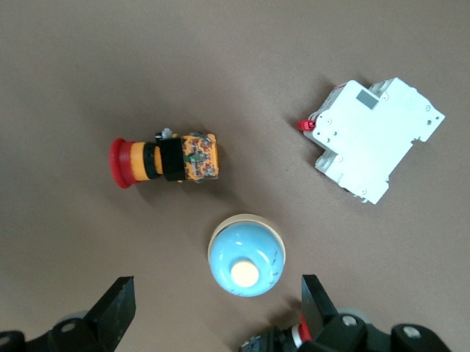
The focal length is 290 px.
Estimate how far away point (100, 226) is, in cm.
24.8
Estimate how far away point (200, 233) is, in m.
0.244
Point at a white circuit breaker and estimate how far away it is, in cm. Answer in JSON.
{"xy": [364, 127], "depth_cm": 18.7}
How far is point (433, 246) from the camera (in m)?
0.235
